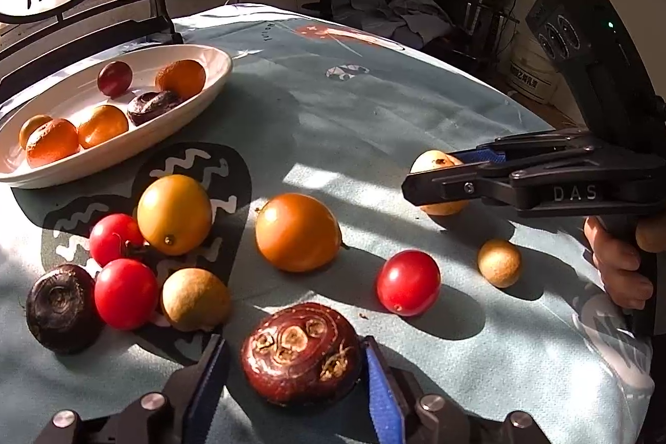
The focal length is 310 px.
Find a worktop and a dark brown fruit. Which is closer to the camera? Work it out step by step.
Worktop: pixel (394, 116), depth ≈ 24.2 cm
Dark brown fruit: pixel (300, 354), depth ≈ 10.4 cm
Depths: 10.4 < 24.2
Closer: dark brown fruit
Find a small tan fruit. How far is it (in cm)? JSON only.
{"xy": [196, 298], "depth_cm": 11.8}
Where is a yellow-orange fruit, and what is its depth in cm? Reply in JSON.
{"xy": [175, 214], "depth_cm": 13.2}
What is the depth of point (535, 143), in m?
0.140
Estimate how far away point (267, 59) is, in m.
0.315
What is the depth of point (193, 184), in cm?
14.2
